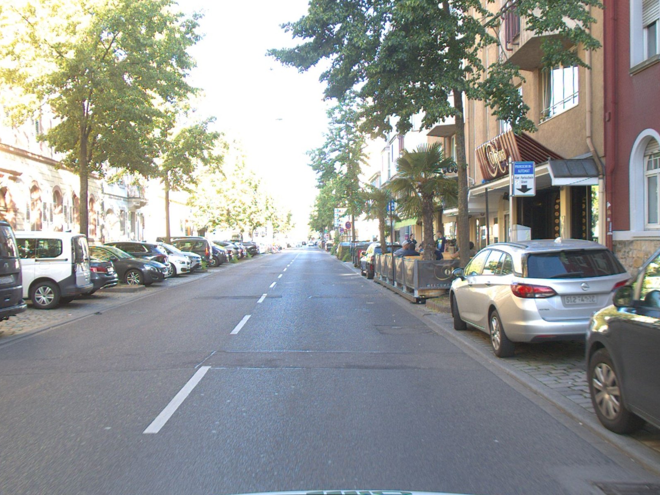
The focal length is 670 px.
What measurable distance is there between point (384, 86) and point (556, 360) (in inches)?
292

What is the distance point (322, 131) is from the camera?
51.0 meters

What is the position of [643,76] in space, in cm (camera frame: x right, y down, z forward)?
(691, -360, 1474)

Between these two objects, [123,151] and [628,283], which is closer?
[628,283]

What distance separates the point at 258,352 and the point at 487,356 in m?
3.13

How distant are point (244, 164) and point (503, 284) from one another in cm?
5549

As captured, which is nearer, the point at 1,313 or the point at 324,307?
the point at 1,313

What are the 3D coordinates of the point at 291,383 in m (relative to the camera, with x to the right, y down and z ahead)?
(-0.42, 1.41, 7.25)

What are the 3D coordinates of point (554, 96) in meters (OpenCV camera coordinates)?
(6.84, -4.39, 20.32)

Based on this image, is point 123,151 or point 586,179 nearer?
point 586,179

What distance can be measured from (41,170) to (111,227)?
11.7 meters

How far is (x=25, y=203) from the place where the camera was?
28797 mm

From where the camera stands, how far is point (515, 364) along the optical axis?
8.38m

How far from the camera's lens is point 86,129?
871 inches

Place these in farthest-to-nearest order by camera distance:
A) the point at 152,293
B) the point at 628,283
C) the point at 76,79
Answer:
1. the point at 152,293
2. the point at 76,79
3. the point at 628,283

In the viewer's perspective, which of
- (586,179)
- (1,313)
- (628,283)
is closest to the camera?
(628,283)

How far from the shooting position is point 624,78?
15607mm

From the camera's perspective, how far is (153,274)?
2410 centimetres

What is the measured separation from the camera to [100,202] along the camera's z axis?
128 ft

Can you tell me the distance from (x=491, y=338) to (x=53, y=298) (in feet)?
35.6

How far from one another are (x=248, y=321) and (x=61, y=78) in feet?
32.4

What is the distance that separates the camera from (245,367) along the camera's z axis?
8041 millimetres

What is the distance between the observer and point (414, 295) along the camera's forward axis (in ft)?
54.5
